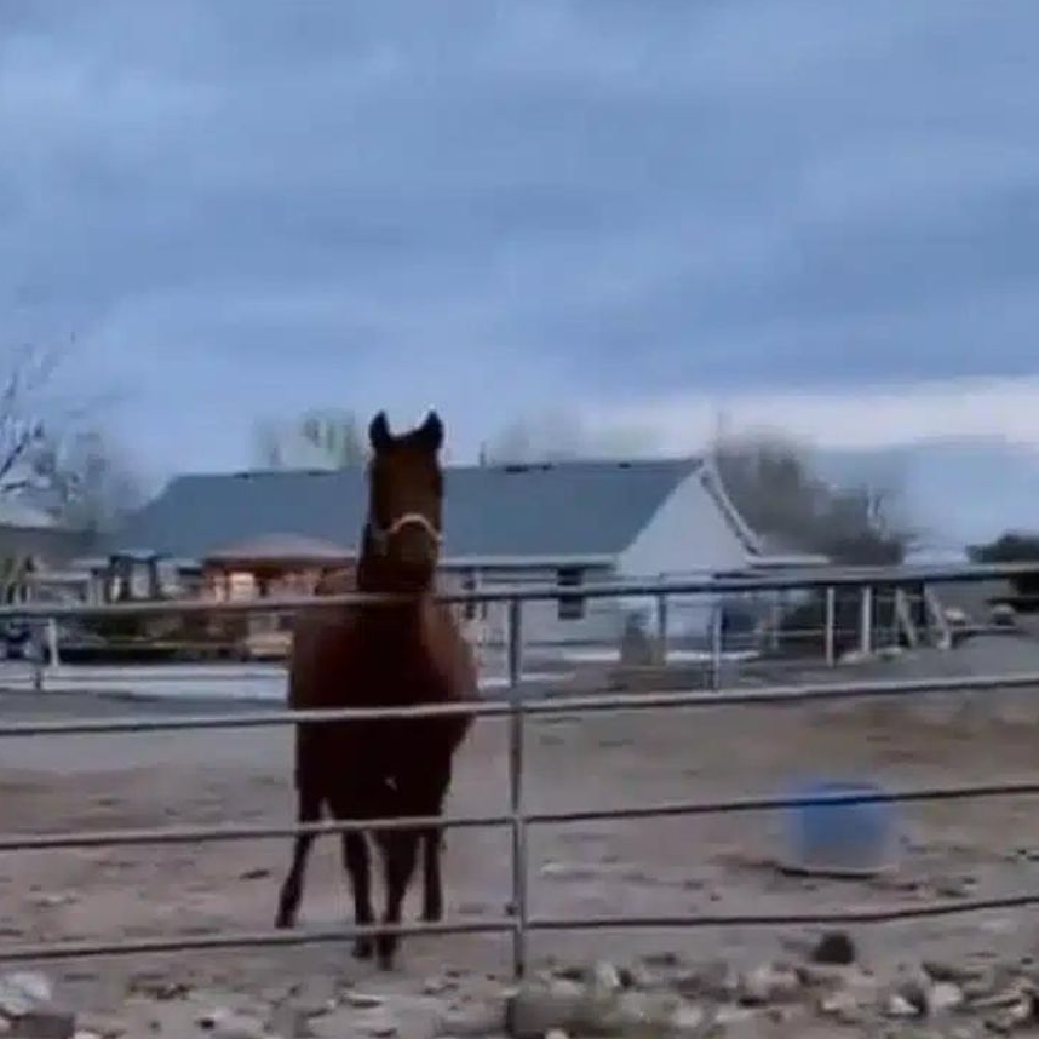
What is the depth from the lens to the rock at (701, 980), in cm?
532.0
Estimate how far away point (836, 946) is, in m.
5.75
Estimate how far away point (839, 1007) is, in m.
5.02
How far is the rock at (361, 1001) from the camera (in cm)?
527.1
